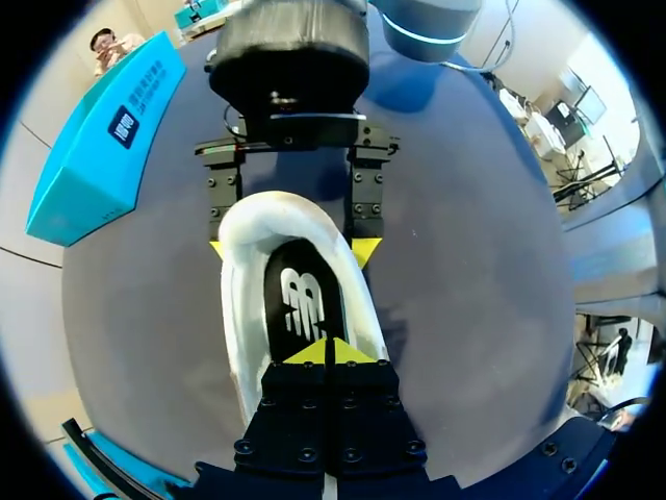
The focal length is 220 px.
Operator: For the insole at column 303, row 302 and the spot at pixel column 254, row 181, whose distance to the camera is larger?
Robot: the spot at pixel column 254, row 181
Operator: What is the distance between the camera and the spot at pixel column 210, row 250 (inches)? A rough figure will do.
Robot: 8 inches
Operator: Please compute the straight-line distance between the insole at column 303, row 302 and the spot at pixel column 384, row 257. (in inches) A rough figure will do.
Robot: 4 inches
